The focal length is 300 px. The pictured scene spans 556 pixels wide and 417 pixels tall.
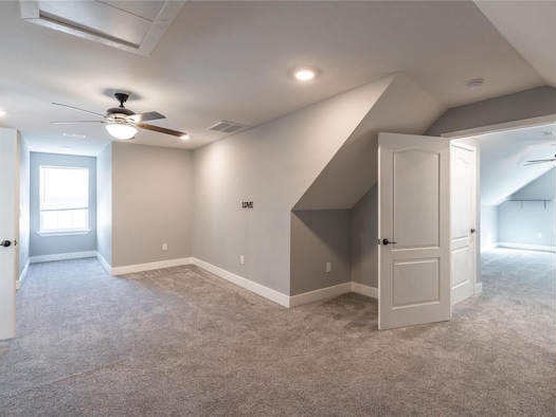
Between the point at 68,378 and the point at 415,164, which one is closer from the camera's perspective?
the point at 68,378

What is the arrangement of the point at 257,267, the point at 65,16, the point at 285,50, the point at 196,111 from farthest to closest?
the point at 257,267 → the point at 196,111 → the point at 285,50 → the point at 65,16

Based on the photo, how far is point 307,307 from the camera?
392 centimetres

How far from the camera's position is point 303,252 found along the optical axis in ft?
13.4

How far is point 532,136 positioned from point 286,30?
4836 millimetres

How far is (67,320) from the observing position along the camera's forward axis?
363cm

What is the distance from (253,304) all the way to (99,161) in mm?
5509

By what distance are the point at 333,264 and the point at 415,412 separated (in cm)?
254

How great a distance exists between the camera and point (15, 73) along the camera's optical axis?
8.91 ft

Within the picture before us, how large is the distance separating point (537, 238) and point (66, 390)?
10631 mm

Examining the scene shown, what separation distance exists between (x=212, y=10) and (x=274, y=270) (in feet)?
10.4

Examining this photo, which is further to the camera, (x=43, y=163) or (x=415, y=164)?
(x=43, y=163)

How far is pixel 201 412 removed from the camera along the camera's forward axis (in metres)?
2.00

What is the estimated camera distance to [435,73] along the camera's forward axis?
2612 mm

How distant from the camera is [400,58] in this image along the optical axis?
2358 millimetres

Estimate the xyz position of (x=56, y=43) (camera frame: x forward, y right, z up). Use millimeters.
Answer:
(2204, -1566, 1168)

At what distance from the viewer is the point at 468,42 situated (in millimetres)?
2086

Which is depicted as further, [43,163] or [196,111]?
[43,163]

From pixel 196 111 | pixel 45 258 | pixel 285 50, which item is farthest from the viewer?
pixel 45 258

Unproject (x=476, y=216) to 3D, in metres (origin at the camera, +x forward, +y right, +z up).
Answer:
(4.35, 2.90, -0.12)

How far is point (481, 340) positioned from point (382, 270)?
3.72ft

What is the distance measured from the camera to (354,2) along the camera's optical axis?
169 centimetres

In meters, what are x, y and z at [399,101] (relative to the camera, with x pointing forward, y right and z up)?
(2.96, 1.21, 1.06)
